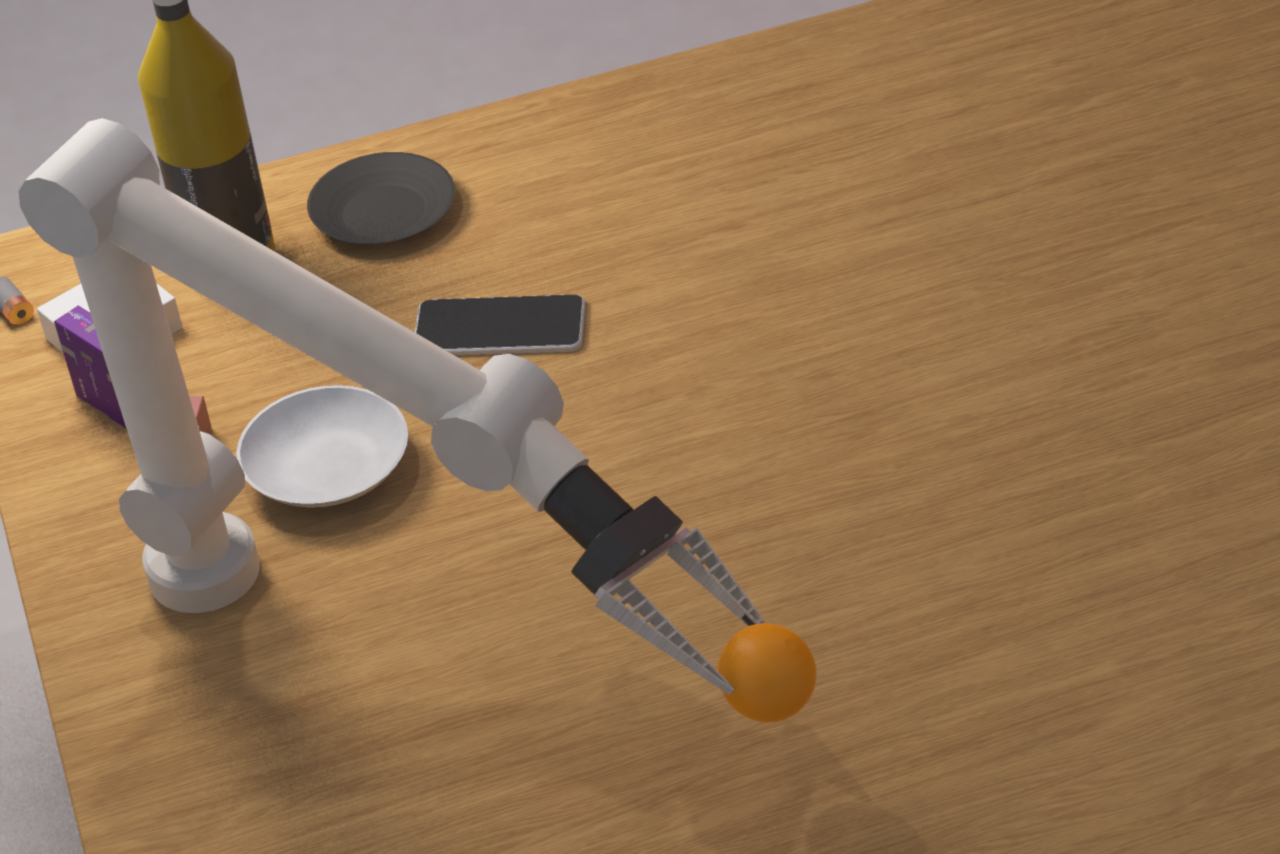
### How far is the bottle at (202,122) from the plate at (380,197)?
0.27 meters

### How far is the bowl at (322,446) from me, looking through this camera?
2.34 meters

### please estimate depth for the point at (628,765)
2.05 meters

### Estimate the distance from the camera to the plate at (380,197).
2.60 meters

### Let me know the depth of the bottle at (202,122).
2.37 meters

